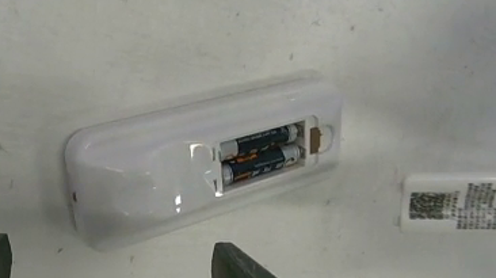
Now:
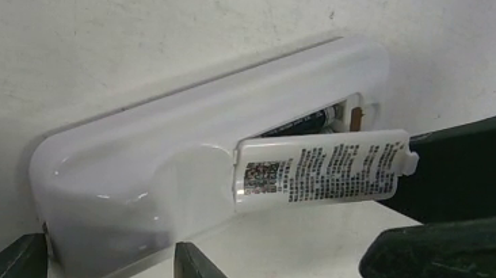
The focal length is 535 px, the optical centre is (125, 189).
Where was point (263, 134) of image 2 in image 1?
[237, 140]
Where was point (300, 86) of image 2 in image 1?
[262, 107]
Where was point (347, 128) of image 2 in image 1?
[307, 143]
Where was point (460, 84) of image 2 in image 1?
[418, 112]
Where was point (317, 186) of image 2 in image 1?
moved
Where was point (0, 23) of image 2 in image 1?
[43, 65]
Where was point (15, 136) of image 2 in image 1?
[53, 142]
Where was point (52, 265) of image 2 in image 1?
[79, 238]
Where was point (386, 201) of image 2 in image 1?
moved
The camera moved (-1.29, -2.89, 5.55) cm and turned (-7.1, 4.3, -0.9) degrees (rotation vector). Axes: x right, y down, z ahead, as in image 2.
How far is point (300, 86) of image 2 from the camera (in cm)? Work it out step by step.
Match in image 1: (262, 107)
Lens distortion: small
Corrected for the turn = (262, 107) rotated by (7.1, -4.3, 0.9) degrees = (225, 41)
Shift in x = 225 − 300 = -75 px
Pixels from centre = 225 − 125 = 100 px
Depth = (focal length × move right − pixels from centre × move ahead) ÷ shift = (535 × (-1.29) − 100 × 5.55) ÷ (-75) = (-690.15 − 555) ÷ (-75) = -1245.15 ÷ (-75) = 16.6 cm
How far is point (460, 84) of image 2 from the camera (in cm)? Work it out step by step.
Match in image 1: (418, 112)
Lens distortion: small
Corrected for the turn = (418, 112) rotated by (7.1, -4.3, 0.9) degrees = (376, 51)
Shift in x = 376 − 460 = -84 px
Pixels from centre = 376 − 125 = 251 px
Depth = (focal length × move right − pixels from centre × move ahead) ÷ shift = (535 × (-1.29) − 251 × 5.55) ÷ (-84) = (-690.15 − 1393.05) ÷ (-84) = -2083.2 ÷ (-84) = 24.8 cm
